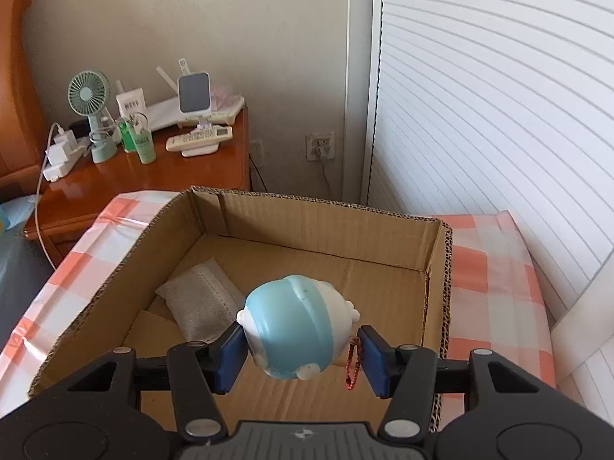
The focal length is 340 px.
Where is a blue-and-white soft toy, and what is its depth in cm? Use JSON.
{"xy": [292, 327], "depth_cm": 12.0}
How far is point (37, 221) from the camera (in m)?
0.52
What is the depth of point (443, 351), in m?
0.18
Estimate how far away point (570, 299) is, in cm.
27.6
